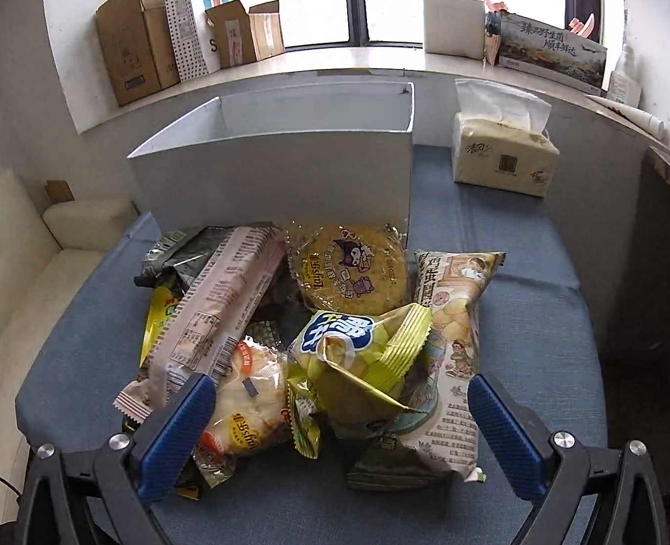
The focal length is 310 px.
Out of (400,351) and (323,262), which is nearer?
(400,351)

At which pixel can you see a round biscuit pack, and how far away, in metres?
[344,268], 0.225 metres

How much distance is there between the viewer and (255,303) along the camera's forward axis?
20.4cm

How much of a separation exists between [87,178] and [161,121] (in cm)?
46.7

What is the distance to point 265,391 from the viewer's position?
0.542 ft

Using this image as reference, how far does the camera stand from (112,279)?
0.990 feet

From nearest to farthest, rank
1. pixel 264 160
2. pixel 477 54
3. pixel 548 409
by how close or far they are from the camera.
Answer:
pixel 548 409 < pixel 264 160 < pixel 477 54

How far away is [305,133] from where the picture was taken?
212mm

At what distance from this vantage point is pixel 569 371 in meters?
0.178

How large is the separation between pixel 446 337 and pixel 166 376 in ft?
0.529

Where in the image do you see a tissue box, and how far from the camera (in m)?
(502, 158), 0.319 m

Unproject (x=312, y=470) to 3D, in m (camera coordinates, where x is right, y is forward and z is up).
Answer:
(-0.014, 0.158, -0.121)

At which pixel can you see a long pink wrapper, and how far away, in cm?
(217, 312), 17.8 cm

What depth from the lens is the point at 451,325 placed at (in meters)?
0.166

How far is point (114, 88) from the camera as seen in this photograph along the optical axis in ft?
2.169

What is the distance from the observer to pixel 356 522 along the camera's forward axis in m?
0.133

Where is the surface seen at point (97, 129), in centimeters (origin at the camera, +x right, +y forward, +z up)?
(-65.0, 58.2, 40.3)

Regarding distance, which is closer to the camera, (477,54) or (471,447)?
(471,447)

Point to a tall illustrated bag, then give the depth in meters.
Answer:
(453, 347), 0.156 meters

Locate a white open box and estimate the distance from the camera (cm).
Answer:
(274, 177), 24.6 cm

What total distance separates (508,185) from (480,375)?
336 millimetres

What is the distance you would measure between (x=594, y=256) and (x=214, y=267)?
0.706m

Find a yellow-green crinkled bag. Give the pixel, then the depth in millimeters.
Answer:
[358,357], 134 millimeters
